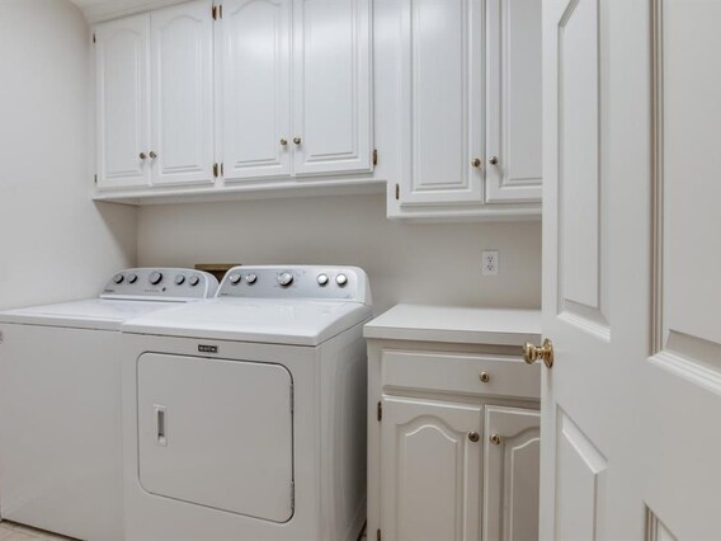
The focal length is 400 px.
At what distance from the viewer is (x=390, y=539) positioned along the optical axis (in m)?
1.43

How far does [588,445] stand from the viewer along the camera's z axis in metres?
0.69

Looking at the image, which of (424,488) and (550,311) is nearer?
(550,311)

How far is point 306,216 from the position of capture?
219 cm

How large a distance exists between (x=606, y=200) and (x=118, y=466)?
1847mm

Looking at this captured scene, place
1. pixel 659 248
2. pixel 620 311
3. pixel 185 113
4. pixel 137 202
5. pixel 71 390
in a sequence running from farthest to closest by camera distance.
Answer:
pixel 137 202 → pixel 185 113 → pixel 71 390 → pixel 620 311 → pixel 659 248

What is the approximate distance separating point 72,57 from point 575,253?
2.56m

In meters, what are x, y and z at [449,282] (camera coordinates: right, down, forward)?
(0.44, 0.06, 1.99)

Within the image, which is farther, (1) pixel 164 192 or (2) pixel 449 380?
(1) pixel 164 192

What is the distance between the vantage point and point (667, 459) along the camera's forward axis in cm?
45

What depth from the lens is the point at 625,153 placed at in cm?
55

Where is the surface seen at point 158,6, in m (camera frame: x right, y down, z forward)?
(-1.02, -1.33, 2.03)

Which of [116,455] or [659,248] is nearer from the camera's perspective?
[659,248]

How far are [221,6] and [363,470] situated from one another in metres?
2.21

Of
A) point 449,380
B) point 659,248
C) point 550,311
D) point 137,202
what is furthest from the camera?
point 137,202

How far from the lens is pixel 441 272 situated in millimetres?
2006

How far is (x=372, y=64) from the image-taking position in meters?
1.74

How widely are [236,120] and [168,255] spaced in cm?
100

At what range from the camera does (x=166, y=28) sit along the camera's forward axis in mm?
2022

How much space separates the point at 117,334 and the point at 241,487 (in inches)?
29.9

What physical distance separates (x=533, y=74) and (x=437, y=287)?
991mm

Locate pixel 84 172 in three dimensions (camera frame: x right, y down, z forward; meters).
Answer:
(-1.50, -0.53, 2.17)

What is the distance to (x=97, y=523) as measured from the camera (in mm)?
1622
